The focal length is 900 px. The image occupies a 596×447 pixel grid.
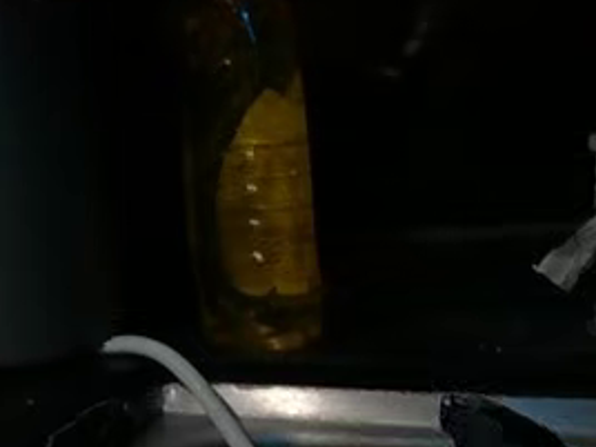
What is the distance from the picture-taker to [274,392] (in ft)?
1.578

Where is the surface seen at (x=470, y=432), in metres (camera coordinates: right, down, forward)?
(0.020, 0.024, 0.105)

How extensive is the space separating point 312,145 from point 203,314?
119mm

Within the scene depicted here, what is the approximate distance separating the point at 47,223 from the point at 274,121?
14.0 centimetres

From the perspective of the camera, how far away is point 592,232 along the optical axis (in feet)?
1.440

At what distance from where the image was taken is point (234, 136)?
515 mm

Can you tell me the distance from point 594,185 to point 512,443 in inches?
16.66

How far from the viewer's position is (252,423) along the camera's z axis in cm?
47.1

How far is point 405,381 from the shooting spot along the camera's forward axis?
0.465 metres

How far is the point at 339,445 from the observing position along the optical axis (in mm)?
453

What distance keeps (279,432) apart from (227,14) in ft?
0.745

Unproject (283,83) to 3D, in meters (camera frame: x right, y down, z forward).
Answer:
(-0.009, -0.076, 0.503)

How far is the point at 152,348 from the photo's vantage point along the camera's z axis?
502 mm

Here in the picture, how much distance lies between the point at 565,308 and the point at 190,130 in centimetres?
23.0

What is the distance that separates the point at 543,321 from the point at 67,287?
26.4cm

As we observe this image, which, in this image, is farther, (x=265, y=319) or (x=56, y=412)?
(x=265, y=319)

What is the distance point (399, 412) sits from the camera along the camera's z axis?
0.456 metres

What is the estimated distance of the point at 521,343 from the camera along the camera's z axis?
0.474 m

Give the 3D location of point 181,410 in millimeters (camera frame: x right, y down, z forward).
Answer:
(-65, 104, 490)
